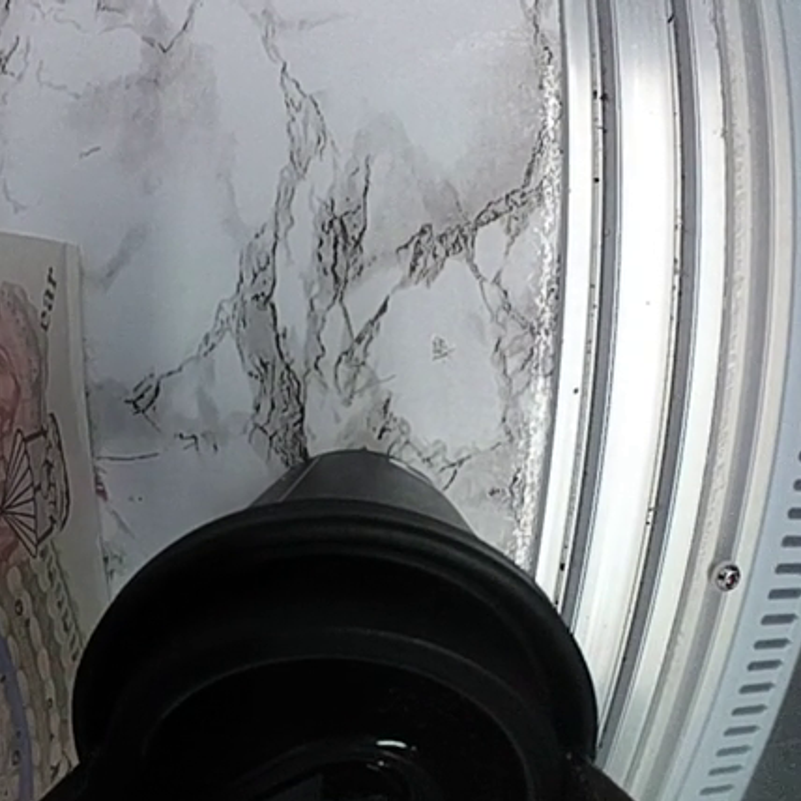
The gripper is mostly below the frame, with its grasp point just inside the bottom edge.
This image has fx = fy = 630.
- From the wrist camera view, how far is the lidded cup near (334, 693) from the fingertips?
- It's 28 millimetres.
